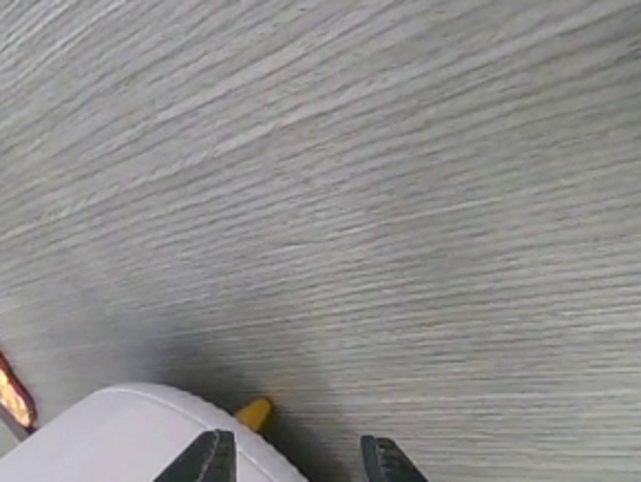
I want to know how far the spot at (379, 47) is from the spot at (9, 346). Report lengths in inches.
=> 10.7 inches.
I want to know how far the spot at (542, 434) is from the spot at (339, 56). Report lengths in inches.
=> 4.2 inches.
I want to know how far the spot at (458, 445) is from the spot at (516, 454). Report lengths in inches.
=> 0.7 inches.
What's the range from the camera to the spot at (339, 56), in inches?
=> 7.9 inches.
Which is the far one, the spot at (516, 454) or the spot at (379, 47)?
=> The spot at (516, 454).
Which has the lower depth value, the spot at (542, 434) or the spot at (9, 346)?
=> The spot at (542, 434).
